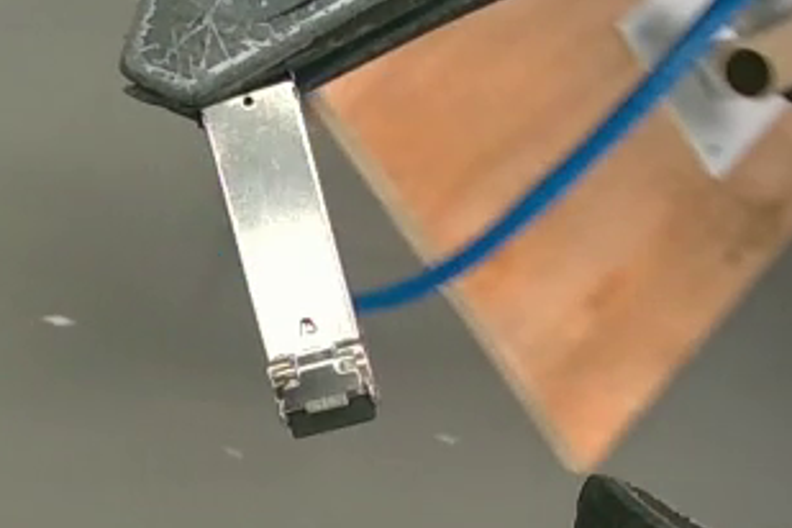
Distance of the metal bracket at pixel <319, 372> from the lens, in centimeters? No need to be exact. 14 centimeters
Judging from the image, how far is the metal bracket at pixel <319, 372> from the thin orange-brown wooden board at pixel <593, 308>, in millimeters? 387 millimeters
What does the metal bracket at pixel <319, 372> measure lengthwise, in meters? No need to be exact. 0.05 meters
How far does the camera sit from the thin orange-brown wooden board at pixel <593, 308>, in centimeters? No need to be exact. 50 centimeters
